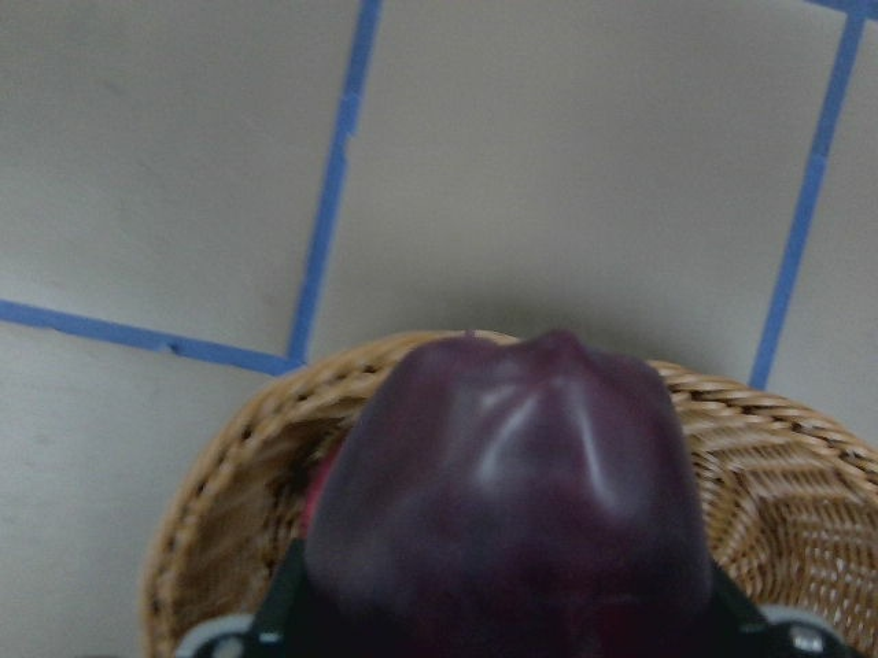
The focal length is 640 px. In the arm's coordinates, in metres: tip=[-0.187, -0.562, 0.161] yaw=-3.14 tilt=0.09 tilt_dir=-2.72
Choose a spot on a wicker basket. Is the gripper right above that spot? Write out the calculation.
Wicker basket: pixel (788, 480)
Spot straight below the gripper: (489, 560)
Offset right in the picture: about 0.163 m
Offset up in the picture: about -0.026 m (measured in the arm's xy plane; from this camera angle, the point appears above the landing spot)
Picture right, in the arm's axes = (cos(yaw), sin(yaw)) = (cos(-3.14), sin(-3.14)) = (-1.000, -0.002)
Picture up, in the arm's axes = (-sin(yaw), cos(yaw)) = (0.002, -1.000)
Move = offset right * picture right + offset up * picture up = 0.163 * (-1.000, -0.002) + (-0.026) * (0.002, -1.000) = (-0.163, 0.026) m
Goal = tip + move = (-0.187, -0.562) + (-0.163, 0.026) = (-0.350, -0.536) m
Length of the move = sqrt((-0.163)^2 + 0.026^2) = 0.165 m
Lined up (within 0.02 m)? 0.165 >= 0.02, so no
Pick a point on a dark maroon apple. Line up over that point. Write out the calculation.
Dark maroon apple: pixel (508, 513)
Spot straight below the gripper: (489, 560)
Offset right in the picture: about 0.001 m
Offset up in the picture: about 0.019 m
Picture right, in the arm's axes = (cos(yaw), sin(yaw)) = (cos(-3.14), sin(-3.14)) = (-1.000, -0.002)
Picture up, in the arm's axes = (-sin(yaw), cos(yaw)) = (0.002, -1.000)
Move = offset right * picture right + offset up * picture up = 0.001 * (-1.000, -0.002) + 0.019 * (0.002, -1.000) = (-0.001, -0.019) m
Goal = tip + move = (-0.187, -0.562) + (-0.001, -0.019) = (-0.188, -0.581) m
Length of the move = sqrt((-0.001)^2 + (-0.019)^2) = 0.019 m
Already lined up (within 0.02 m)? 0.019 < 0.02, so yes
